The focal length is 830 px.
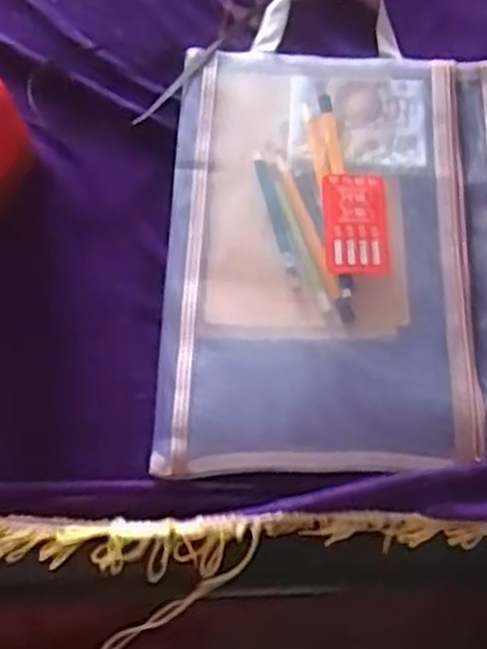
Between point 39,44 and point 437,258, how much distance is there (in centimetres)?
35.4

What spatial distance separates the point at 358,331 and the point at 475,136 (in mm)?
178

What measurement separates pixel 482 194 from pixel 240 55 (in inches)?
8.38

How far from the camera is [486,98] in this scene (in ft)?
1.997

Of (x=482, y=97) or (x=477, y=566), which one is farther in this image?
(x=482, y=97)

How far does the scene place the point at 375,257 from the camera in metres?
0.546

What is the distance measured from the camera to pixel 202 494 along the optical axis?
1.688ft

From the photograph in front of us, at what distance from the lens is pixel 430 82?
2.002 ft

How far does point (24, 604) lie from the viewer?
0.534m

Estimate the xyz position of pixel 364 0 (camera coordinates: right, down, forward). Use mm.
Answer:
(95, -255, 637)

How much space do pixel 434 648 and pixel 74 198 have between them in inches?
15.61

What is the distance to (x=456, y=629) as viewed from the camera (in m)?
0.533

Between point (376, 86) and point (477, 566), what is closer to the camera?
point (477, 566)

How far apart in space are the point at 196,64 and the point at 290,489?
32.3 cm

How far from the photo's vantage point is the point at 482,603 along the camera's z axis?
1.716 feet

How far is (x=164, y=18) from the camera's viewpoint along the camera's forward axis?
2.185 ft

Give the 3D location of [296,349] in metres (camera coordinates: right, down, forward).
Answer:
(0.036, 0.016, 0.546)

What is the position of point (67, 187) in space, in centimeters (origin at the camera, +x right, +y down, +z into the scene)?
(-12.7, -10.0, 61.9)

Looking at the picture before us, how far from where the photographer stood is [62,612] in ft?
1.763

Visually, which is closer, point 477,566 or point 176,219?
point 477,566

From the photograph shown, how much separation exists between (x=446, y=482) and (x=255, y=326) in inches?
6.24
